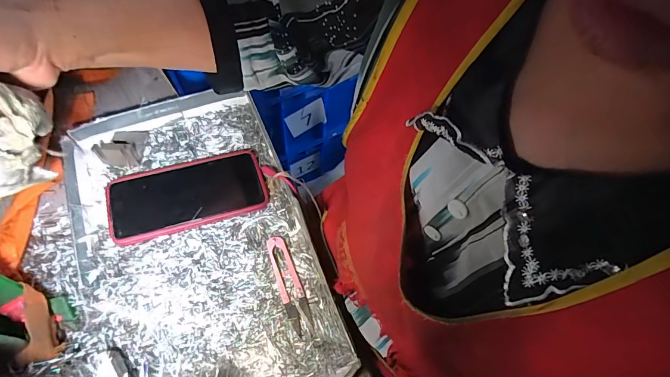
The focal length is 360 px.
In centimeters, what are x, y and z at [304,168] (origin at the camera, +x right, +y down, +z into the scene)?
(-9.1, -6.1, 110.6)

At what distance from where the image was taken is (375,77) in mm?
268

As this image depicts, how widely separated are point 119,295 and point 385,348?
25.0 cm

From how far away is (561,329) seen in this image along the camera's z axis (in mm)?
182

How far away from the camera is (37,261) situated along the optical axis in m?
0.376

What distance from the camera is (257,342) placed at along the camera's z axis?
0.351 metres

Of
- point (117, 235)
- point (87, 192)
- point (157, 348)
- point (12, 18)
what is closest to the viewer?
point (12, 18)

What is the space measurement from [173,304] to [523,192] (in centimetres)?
31.9

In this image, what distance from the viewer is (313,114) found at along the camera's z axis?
34.62 inches

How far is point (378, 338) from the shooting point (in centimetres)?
33.5

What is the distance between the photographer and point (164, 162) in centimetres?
42.7

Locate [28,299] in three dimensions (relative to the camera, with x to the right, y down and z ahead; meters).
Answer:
(-0.268, 0.097, 0.318)

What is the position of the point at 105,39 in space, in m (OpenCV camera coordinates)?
(-0.157, -0.102, 0.249)

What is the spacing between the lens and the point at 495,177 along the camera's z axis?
187 millimetres

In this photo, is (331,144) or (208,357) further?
(331,144)

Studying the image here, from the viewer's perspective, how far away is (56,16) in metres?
0.219

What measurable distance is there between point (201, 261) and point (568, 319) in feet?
1.045

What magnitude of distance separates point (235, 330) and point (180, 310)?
0.055 m

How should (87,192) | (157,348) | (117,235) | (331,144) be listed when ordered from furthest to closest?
(331,144), (87,192), (117,235), (157,348)

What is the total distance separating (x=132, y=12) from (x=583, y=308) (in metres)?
0.326

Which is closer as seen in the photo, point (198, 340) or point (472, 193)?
point (472, 193)

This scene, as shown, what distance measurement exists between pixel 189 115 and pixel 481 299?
0.392 meters

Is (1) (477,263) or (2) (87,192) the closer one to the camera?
(1) (477,263)
